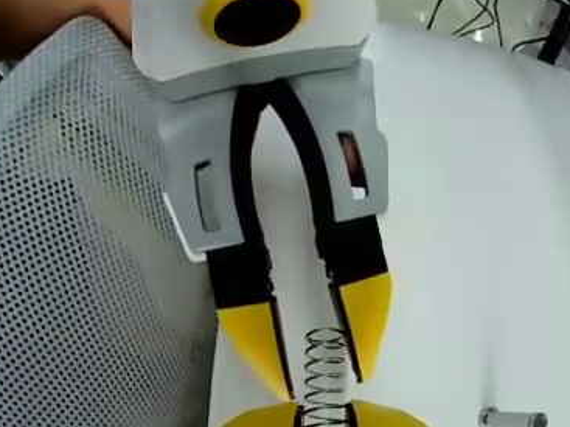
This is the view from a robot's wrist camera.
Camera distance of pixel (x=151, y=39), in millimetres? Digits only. 75
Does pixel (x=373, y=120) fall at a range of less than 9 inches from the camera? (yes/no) Yes
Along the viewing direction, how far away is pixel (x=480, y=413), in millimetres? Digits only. 151
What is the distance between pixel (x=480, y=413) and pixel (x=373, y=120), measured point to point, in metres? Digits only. 0.186
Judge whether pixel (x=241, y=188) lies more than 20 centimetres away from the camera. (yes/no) No
